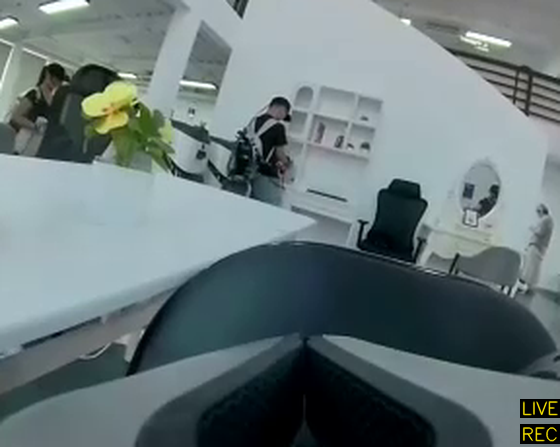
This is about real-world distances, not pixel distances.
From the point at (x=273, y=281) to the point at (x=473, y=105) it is 3.2m.
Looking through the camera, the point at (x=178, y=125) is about 2.1m away.
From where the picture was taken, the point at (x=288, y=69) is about 2.9m away.
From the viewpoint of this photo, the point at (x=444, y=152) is 2.6m away.
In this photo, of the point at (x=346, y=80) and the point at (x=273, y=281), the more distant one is the point at (x=346, y=80).
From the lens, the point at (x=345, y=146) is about 2.8m away.
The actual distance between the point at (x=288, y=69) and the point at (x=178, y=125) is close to 1.5m.
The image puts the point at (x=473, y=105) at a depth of 2.4m.
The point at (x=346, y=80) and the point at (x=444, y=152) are 1.2m apart.
